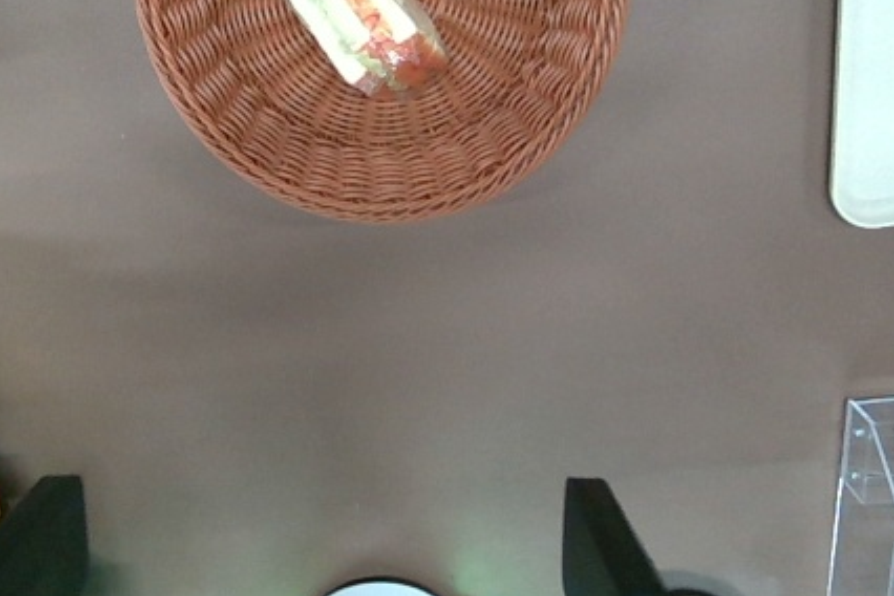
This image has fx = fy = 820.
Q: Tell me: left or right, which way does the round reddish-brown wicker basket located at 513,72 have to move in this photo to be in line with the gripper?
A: left
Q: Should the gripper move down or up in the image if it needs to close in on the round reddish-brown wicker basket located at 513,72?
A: up
